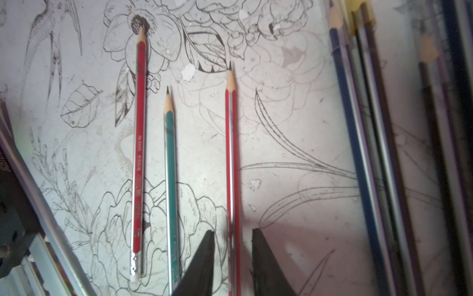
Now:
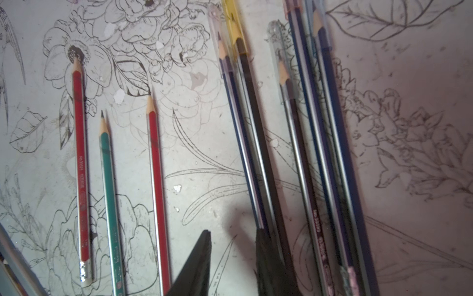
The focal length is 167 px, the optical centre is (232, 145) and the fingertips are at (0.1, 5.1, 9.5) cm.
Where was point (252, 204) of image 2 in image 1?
[368, 213]
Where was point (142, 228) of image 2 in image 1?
[205, 224]
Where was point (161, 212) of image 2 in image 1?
[234, 209]
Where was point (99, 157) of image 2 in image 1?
[162, 138]
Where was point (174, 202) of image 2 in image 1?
[249, 199]
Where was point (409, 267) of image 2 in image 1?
out of view
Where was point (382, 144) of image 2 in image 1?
out of view
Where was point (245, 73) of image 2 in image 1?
[370, 48]
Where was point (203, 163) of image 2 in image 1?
[293, 157]
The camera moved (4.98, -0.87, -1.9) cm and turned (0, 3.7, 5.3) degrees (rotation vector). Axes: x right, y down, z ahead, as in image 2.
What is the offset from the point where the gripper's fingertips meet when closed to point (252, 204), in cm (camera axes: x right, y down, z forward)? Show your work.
In image 1: (368, 213)
Lens distortion: small
With the camera's turn undone = (368, 213) rotated by (0, -3.7, -5.3) degrees = (356, 198)
Parallax in x = 356 - 252 = 104 px
Pixels from centre = 356 - 232 = 124 px
Depth = (focal length * move right - pixels from centre * move ahead) / parallax = (167 * 4.98 - 124 * (-1.9)) / 104 = (831.66 - (-235.6)) / 104 = 1067.26 / 104 = 10.3 cm
Right of the camera: about 1.3 cm
Down from the camera: about 3.4 cm
From the fingertips = (right, down, depth) - fingertips = (1.3, 3.4, 10.3) - (0.1, 5.1, 9.5) = (1.2, -1.7, 0.8) cm
Between the fingers? maybe
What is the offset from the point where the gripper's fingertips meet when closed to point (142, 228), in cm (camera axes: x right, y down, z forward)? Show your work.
In image 1: (205, 224)
Lens distortion: small
With the camera's turn undone = (205, 224) rotated by (0, -3.7, -5.3) degrees = (201, 228)
Parallax in x = 201 - 142 = 59 px
Pixels from centre = 201 - 232 = -31 px
Depth = (focal length * move right - pixels from centre * move ahead) / parallax = (167 * 4.98 - (-31) * (-1.9)) / 59 = (831.66 - 58.9) / 59 = 772.76 / 59 = 13.1 cm
Right of the camera: about -7.1 cm
Down from the camera: about 6.1 cm
From the fingertips = (right, down, depth) - fingertips = (-7.1, 6.1, 13.1) - (0.1, 5.1, 9.5) = (-7.2, 1.0, 3.6) cm
Between the fingers? no
